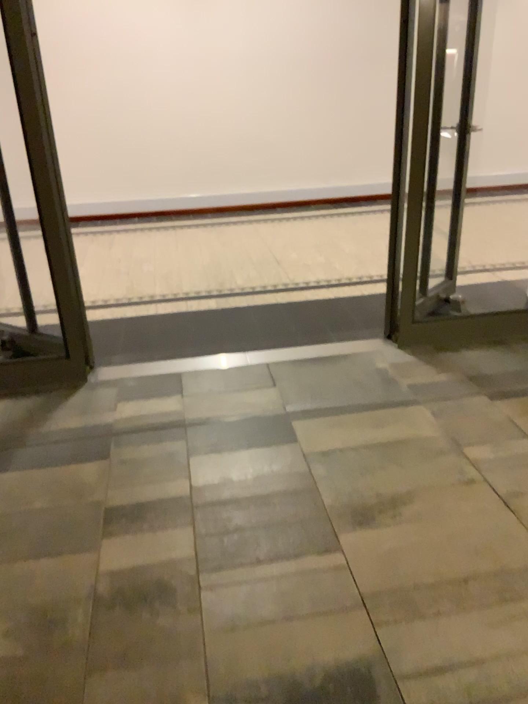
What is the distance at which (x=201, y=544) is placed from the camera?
1898mm

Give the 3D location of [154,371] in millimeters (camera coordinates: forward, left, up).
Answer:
(3070, 567, -140)

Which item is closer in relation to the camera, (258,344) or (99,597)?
(99,597)

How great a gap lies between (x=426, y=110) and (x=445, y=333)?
1147mm

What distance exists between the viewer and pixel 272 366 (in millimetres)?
3086

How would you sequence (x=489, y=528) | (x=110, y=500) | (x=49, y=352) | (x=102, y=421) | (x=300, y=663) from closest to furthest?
(x=300, y=663) → (x=489, y=528) → (x=110, y=500) → (x=102, y=421) → (x=49, y=352)

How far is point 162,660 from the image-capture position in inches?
59.9

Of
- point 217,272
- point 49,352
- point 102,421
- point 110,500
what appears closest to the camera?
point 110,500

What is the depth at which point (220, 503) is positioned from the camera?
2080 mm

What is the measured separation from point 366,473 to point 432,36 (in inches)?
75.8

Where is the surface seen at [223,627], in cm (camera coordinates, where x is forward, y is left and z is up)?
(161, 11, -77)

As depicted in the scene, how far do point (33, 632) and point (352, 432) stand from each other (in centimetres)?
139

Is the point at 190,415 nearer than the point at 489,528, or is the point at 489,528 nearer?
the point at 489,528

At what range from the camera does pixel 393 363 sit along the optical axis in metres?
3.03

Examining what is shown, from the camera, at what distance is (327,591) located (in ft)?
5.61

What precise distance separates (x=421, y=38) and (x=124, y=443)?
2.18 meters

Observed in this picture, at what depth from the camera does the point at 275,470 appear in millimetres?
2252

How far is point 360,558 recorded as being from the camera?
5.97 ft

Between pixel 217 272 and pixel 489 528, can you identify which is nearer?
pixel 489 528

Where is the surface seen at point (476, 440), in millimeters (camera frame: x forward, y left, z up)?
(2377, -859, -386)

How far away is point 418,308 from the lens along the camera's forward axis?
344 centimetres

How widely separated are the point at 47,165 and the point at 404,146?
1682 millimetres

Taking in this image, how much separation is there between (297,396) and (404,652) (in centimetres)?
139
